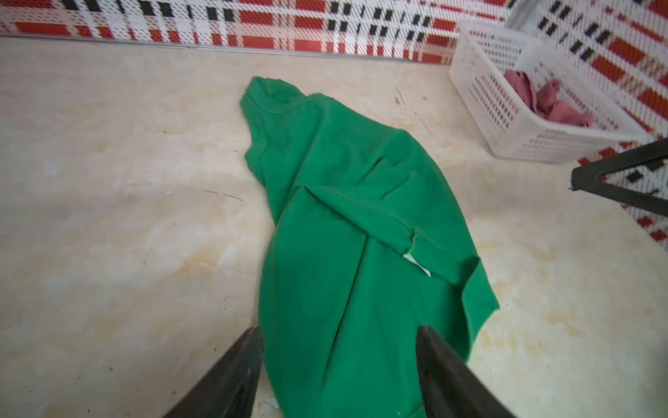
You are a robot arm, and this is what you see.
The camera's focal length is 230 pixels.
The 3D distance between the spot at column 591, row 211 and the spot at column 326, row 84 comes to 0.558 m.
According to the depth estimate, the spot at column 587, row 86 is 0.495 m from the camera.
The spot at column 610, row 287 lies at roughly 0.356 m from the camera.
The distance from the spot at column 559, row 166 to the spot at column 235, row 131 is 0.646 m.
